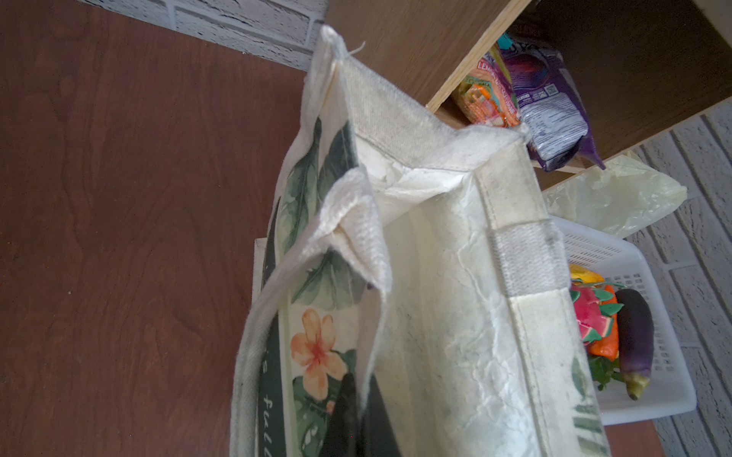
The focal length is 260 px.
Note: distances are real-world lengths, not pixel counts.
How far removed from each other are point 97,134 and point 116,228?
4.15 inches

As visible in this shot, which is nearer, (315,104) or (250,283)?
(315,104)

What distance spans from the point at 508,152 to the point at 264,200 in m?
0.274

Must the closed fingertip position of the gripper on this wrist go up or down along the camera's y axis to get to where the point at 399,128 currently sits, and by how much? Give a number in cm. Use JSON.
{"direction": "up", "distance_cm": 10.7}

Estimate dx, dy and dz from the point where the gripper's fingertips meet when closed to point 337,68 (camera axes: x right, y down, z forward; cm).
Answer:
(-0.8, -11.5, 1.0)

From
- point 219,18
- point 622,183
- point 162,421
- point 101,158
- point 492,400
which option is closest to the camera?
point 492,400

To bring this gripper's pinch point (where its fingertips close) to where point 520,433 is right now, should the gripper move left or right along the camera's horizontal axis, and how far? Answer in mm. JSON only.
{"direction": "right", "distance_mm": 93}

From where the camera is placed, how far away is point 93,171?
26.6 cm

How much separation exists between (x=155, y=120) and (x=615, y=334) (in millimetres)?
752

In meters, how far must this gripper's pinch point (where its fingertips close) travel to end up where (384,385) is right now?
0.075

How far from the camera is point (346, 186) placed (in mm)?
83

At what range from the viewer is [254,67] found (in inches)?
15.40

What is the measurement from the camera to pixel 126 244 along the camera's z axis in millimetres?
258

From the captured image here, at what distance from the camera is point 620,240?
19.23 inches

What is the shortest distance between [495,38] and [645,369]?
54.2 cm

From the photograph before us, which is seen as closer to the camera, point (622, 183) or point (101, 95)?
point (101, 95)

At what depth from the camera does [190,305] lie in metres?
0.264

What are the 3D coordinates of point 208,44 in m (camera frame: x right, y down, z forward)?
(-0.218, -0.262, 0.371)

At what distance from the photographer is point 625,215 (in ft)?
1.683

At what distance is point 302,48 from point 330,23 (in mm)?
84

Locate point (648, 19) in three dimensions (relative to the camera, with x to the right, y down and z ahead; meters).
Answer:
(0.337, -0.239, 0.301)

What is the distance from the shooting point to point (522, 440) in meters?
0.146

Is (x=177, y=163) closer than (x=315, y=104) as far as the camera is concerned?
No

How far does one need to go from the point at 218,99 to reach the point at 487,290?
39.1 centimetres

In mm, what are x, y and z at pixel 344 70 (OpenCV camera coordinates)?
(-6, -66, 108)

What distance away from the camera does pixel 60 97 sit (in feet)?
0.901

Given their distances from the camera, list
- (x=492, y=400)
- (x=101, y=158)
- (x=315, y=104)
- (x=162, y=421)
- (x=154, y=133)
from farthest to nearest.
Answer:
(x=154, y=133) → (x=101, y=158) → (x=162, y=421) → (x=492, y=400) → (x=315, y=104)
